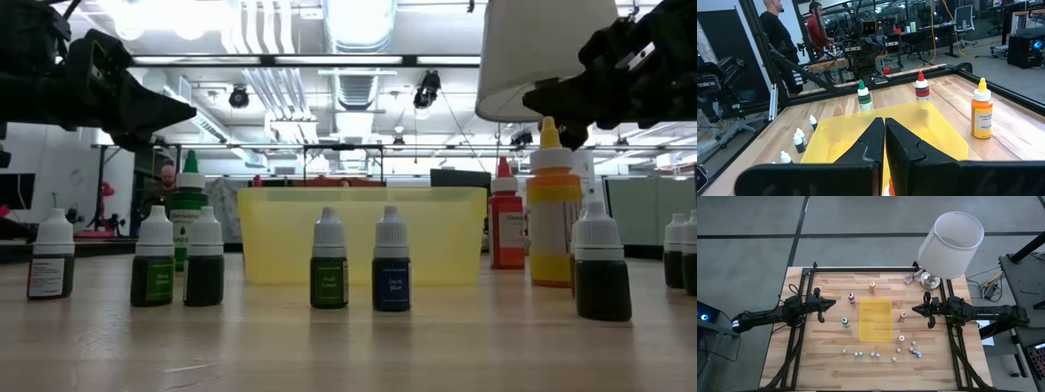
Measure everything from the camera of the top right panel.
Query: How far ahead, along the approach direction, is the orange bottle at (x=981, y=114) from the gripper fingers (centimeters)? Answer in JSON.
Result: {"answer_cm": 20.0}
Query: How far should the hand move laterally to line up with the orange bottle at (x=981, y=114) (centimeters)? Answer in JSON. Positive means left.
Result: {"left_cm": -19.9}
